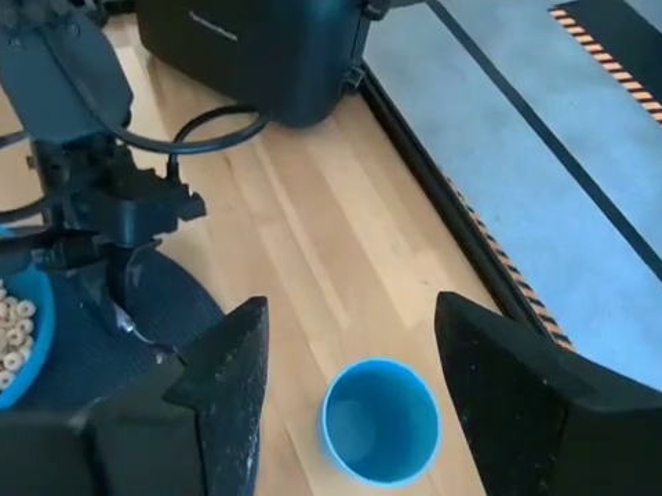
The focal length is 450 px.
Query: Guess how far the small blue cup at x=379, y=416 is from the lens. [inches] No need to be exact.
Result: 15 inches.
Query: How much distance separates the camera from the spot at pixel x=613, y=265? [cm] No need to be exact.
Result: Approximately 160 centimetres.
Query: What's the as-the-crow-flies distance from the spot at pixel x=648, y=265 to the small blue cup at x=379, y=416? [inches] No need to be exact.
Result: They're about 65 inches apart.
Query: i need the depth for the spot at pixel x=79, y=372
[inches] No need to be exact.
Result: Close to 14 inches.
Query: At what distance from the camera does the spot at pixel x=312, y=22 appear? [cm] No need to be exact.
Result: 39 centimetres.
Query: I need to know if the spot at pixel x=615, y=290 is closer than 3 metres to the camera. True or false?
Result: True.
